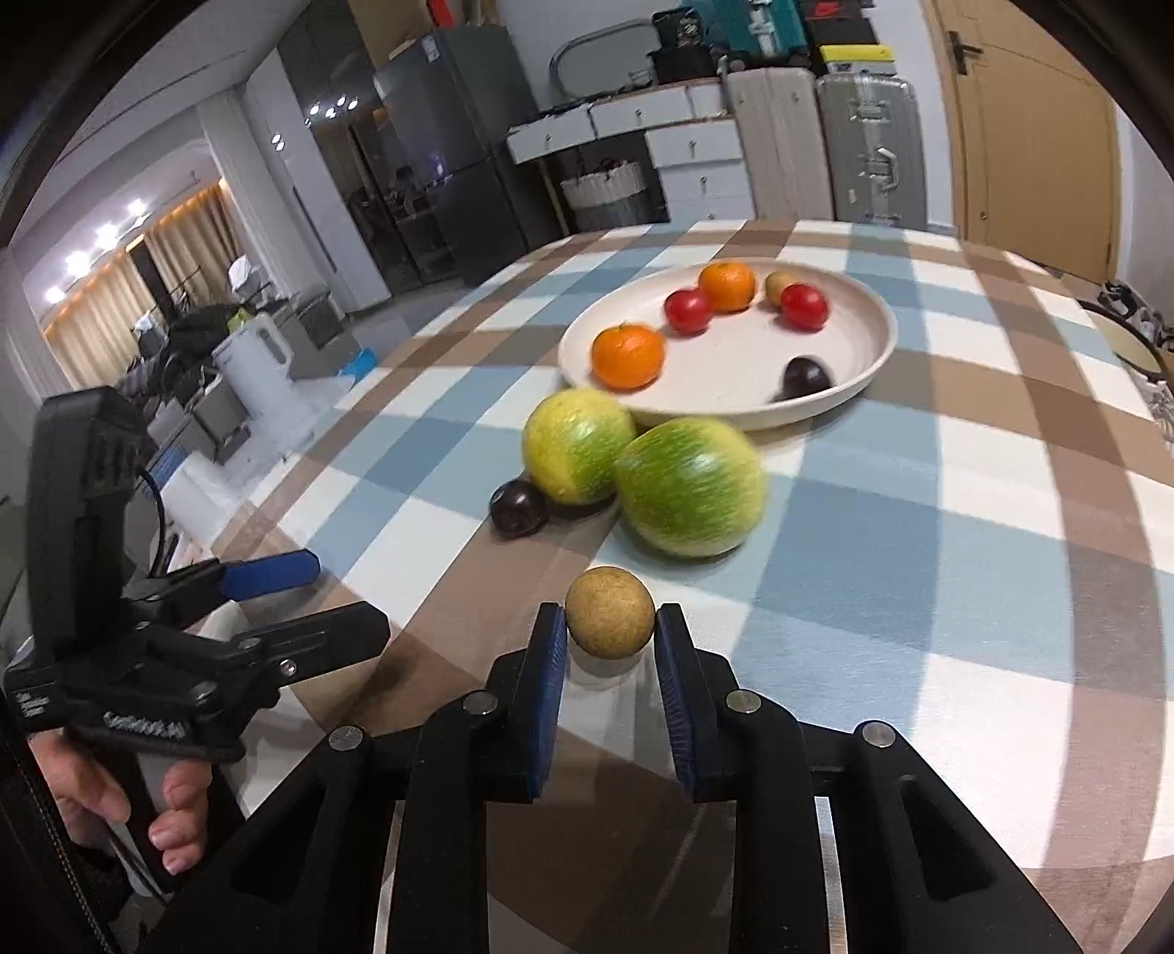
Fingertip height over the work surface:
2.5 centimetres
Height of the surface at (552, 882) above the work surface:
0.0 centimetres
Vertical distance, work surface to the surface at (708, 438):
4.5 centimetres
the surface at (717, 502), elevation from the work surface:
3.4 centimetres
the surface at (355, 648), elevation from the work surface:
4.5 centimetres
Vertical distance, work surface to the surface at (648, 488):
3.9 centimetres
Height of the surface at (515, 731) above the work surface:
6.5 centimetres
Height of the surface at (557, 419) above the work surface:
4.5 centimetres
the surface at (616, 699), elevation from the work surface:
0.0 centimetres
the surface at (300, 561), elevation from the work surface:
2.6 centimetres
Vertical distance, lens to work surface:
14.2 centimetres
